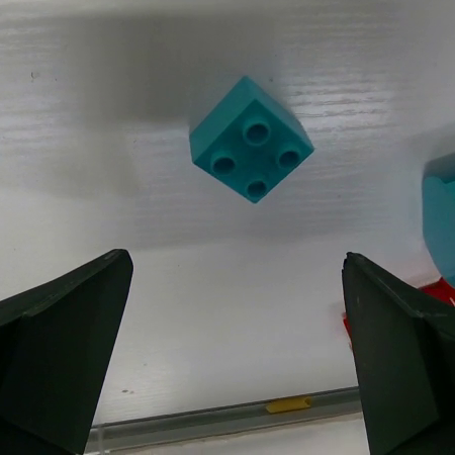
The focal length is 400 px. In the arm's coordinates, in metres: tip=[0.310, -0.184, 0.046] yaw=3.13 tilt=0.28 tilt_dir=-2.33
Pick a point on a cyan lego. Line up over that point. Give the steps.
Cyan lego: at (250, 142)
Spot straight below the gripper: (218, 207)
Gap right in the image ≈ 0.008 m
Gap up in the image ≈ 0.044 m
Image right, in the arm's axes = (cos(yaw), sin(yaw)) = (cos(3.13), sin(3.13)) = (-1.000, 0.012)
Image up, in the arm's axes = (-sin(yaw), cos(yaw)) = (-0.012, -1.000)
Move = gap right · image right + gap up · image up = 0.008 · (-1.000, 0.012) + 0.044 · (-0.012, -1.000) = (-0.009, -0.044) m
Target = tip + move = (0.310, -0.184) + (-0.009, -0.044) = (0.301, -0.228) m
Length of the move = √((-0.009)² + (-0.044)²) = 0.045 m
Already lined up (within 0.02 m)? 0.045 ≥ 0.02, so no
